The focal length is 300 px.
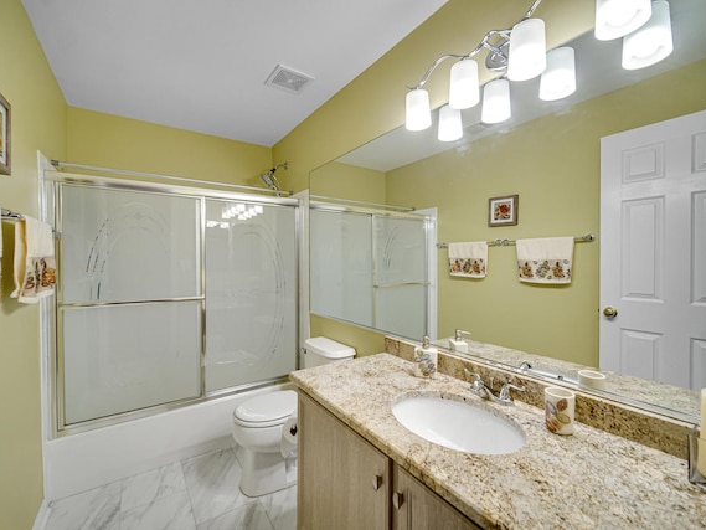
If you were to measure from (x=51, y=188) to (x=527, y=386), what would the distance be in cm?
259

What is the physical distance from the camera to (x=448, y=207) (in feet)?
4.32

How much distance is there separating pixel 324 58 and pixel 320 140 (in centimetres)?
59

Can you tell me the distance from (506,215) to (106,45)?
7.18 ft

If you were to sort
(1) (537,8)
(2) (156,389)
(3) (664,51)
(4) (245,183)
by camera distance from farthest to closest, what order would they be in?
(4) (245,183) → (2) (156,389) → (1) (537,8) → (3) (664,51)

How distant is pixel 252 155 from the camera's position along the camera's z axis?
9.77 feet

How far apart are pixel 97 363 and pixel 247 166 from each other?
1982 millimetres

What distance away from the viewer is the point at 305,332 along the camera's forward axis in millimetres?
2548

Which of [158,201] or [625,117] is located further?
[158,201]

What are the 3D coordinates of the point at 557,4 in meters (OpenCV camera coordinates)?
(0.67, -0.86, 0.99)

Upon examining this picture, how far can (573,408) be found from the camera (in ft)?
2.76

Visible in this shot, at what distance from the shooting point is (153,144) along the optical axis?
8.25 ft

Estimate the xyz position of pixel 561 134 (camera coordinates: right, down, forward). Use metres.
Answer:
(0.69, -0.43, 1.00)

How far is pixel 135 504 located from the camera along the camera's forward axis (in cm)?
167

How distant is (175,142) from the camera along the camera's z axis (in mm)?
2602

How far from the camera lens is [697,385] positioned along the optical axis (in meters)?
0.75

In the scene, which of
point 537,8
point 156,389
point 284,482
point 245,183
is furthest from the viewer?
point 245,183

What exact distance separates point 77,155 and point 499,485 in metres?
3.12

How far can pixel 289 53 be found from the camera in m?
1.69

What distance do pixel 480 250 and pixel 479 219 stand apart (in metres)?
0.12

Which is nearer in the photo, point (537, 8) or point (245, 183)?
point (537, 8)

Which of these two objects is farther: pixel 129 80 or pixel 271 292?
pixel 271 292

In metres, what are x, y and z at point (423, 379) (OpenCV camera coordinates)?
(0.29, 0.47, 1.24)
